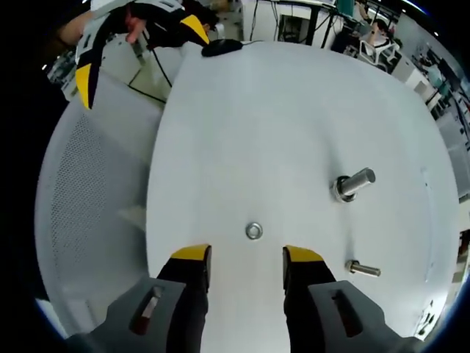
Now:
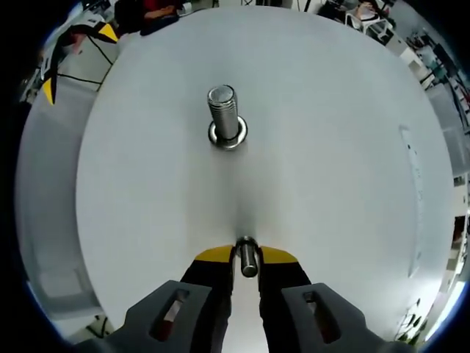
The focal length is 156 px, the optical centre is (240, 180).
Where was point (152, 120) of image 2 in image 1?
[267, 164]
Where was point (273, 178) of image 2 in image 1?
[362, 219]
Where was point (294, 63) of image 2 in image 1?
[361, 122]
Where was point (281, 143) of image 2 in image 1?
[365, 194]
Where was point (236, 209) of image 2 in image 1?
[343, 243]
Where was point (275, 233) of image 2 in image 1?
[361, 256]
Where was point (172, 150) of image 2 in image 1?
[295, 198]
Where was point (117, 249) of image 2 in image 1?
[223, 292]
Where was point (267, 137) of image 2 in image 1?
[358, 190]
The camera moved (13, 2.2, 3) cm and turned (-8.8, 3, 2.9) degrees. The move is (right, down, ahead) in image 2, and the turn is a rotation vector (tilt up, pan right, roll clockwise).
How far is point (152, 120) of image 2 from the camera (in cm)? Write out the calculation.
Match in image 1: (267, 164)
Lens distortion: too large to triangulate
Depth by eye ~ 16.0 cm
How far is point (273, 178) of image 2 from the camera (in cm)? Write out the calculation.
Match in image 1: (362, 219)
Lens distortion: too large to triangulate
Depth by eye ~ 14.6 cm
